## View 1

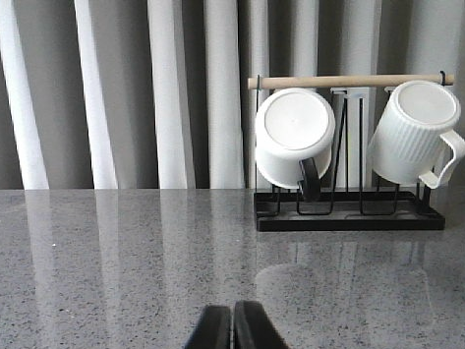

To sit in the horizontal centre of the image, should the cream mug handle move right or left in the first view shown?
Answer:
left
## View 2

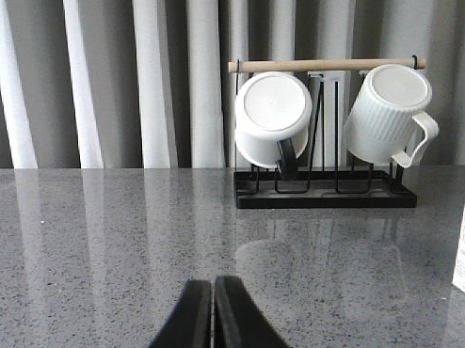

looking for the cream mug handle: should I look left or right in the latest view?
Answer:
right
